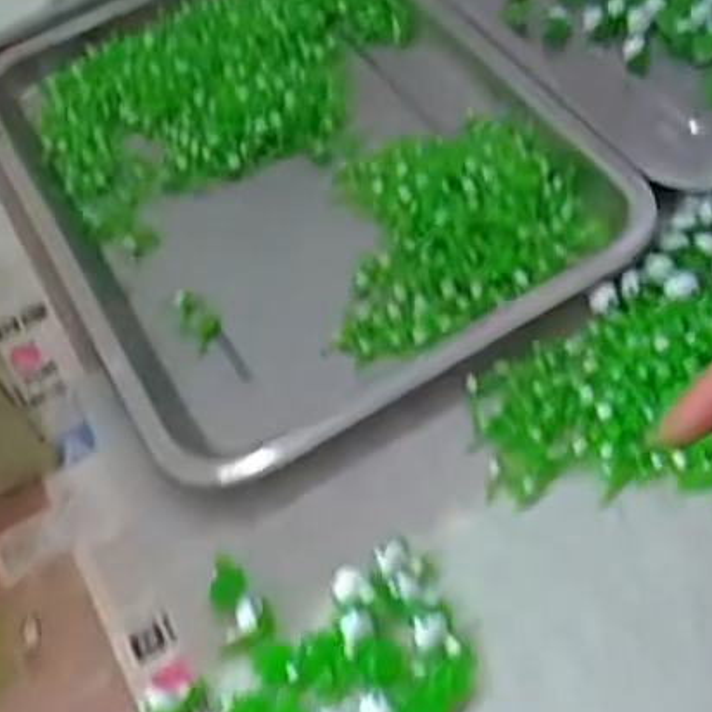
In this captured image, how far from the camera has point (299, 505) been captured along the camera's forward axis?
1.445ft

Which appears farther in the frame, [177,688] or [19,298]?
[19,298]

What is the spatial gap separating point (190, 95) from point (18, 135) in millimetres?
105

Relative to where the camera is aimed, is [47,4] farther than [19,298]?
Yes

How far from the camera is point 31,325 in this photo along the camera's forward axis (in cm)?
53.4

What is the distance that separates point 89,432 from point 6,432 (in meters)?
0.045

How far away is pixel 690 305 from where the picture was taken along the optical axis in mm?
446

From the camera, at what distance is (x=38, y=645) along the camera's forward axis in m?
0.425

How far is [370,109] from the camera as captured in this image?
58.7 centimetres

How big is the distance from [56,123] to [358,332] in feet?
0.838

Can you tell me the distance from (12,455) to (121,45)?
29.1 centimetres

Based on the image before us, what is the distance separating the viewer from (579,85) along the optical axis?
62.2 centimetres

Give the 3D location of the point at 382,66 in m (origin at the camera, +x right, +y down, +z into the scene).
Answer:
(0.016, -0.170, 0.593)

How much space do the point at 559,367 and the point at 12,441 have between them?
239mm

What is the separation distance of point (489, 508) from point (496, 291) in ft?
0.361

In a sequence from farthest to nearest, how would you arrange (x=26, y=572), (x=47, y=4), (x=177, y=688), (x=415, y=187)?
(x=47, y=4) > (x=415, y=187) > (x=26, y=572) > (x=177, y=688)

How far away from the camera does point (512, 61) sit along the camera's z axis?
57.8 centimetres

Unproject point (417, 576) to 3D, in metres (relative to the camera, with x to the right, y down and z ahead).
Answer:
(0.024, 0.087, 0.406)

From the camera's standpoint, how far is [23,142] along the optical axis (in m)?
0.603

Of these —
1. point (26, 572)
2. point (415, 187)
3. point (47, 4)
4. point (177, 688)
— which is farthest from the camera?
point (47, 4)

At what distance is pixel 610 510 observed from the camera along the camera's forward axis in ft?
1.364

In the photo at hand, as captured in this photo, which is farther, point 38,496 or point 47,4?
point 47,4

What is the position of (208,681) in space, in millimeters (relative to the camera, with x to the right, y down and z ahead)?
(-56, 124, 401)
